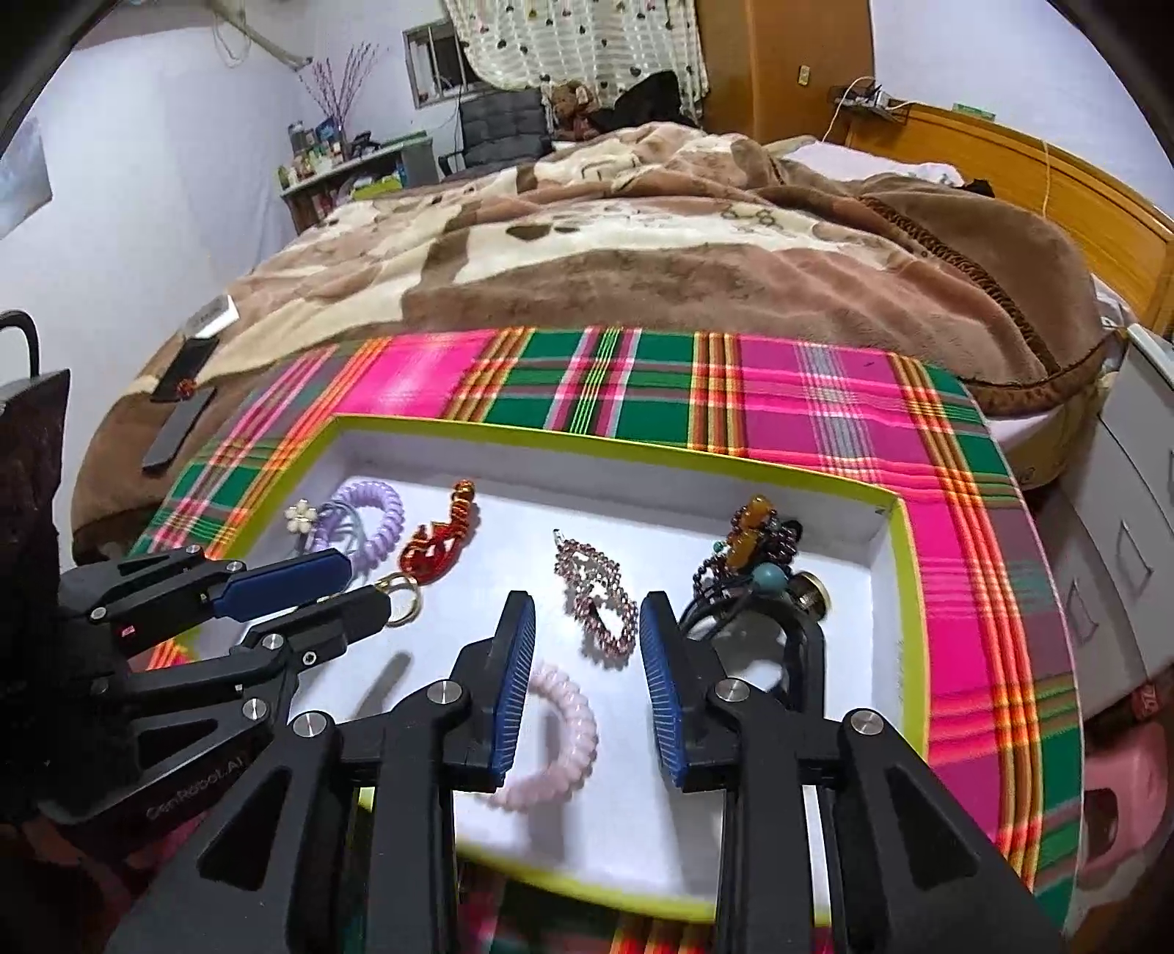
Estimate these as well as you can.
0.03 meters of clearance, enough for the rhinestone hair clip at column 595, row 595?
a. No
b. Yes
b
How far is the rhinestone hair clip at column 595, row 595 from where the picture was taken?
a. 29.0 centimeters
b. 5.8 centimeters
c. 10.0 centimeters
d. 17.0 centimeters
d
